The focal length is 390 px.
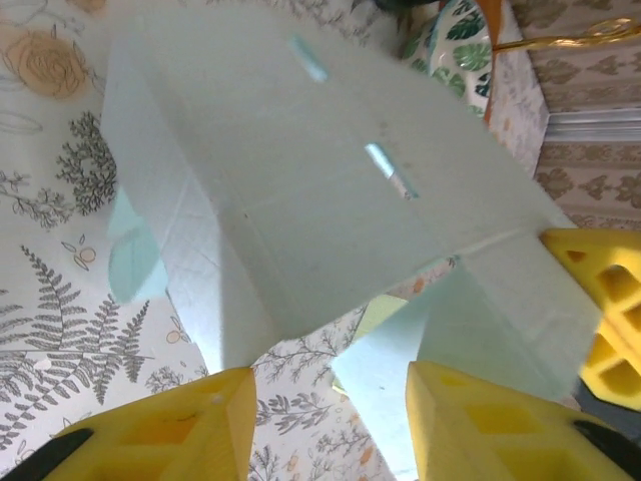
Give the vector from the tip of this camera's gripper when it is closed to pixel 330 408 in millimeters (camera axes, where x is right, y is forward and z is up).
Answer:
(4, 283, -127)

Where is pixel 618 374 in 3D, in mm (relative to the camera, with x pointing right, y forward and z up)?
(98, 128, -44)

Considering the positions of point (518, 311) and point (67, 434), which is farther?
point (518, 311)

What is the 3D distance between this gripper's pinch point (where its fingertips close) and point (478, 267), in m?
0.047

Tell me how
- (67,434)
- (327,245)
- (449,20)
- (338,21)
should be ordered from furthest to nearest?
1. (449,20)
2. (338,21)
3. (327,245)
4. (67,434)

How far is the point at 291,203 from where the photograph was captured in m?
0.093

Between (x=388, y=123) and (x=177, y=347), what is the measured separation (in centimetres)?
19.3

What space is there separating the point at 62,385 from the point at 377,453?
370mm

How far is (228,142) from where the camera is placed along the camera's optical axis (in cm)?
9.6

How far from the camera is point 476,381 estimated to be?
0.079 meters

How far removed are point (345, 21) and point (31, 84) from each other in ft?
0.737

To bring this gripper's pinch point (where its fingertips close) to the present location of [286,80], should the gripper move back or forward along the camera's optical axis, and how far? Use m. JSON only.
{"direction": "forward", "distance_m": 0.027}

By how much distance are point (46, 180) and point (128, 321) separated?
0.282 ft

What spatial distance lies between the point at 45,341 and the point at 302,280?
0.587 feet

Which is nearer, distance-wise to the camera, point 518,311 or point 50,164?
point 518,311

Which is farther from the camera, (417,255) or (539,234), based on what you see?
(539,234)

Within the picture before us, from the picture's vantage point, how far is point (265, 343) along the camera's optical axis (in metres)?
0.082

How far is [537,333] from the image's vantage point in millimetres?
93

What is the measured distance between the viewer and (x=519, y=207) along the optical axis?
0.151m

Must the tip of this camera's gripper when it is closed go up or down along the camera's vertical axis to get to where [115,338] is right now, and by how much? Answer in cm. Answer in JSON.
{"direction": "down", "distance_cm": 2.0}

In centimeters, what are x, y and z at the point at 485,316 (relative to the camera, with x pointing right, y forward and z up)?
(3.8, 9.2, -1.8)

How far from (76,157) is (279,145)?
141 millimetres

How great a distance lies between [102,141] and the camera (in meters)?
0.197

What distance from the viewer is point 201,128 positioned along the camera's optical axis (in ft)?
0.310

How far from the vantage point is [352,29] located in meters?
0.314

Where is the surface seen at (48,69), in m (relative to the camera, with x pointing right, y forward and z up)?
(-0.126, 0.176, 0.078)

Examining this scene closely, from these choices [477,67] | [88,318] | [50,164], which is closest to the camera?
[50,164]
